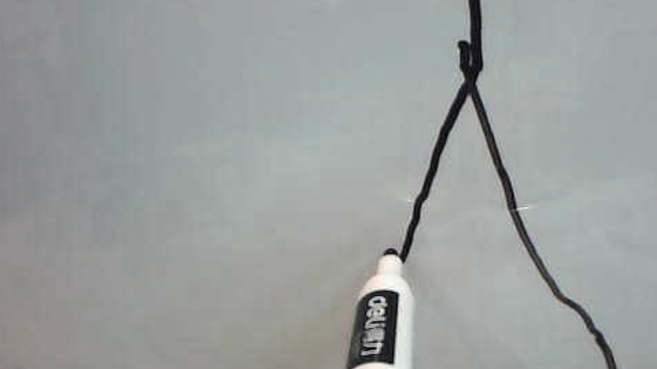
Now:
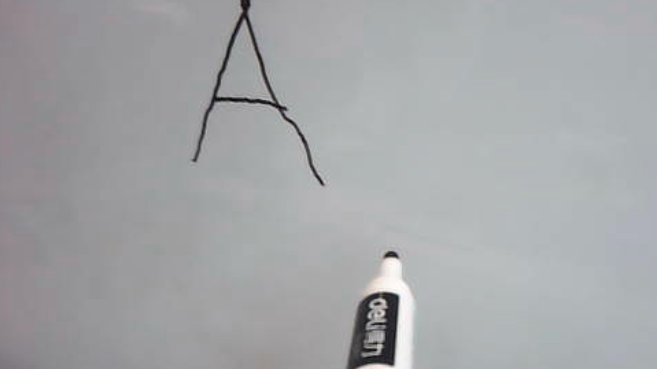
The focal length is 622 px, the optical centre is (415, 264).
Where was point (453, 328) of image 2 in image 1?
out of view
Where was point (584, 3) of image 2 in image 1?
out of view
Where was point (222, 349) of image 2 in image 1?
out of view
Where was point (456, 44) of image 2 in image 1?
out of view
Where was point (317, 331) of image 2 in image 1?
out of view
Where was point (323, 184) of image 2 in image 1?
out of view
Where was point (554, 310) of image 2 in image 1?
out of view
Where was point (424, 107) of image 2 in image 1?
out of view
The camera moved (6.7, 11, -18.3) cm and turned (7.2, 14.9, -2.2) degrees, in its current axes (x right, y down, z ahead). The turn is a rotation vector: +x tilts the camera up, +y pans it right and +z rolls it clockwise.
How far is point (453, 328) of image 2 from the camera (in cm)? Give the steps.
Same point in image 1: out of view, so can't triangulate
Depth by eye ≈ 33.9 cm
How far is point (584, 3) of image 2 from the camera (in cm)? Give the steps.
Same point in image 1: out of view, so can't triangulate
Depth by eye ≈ 27.4 cm
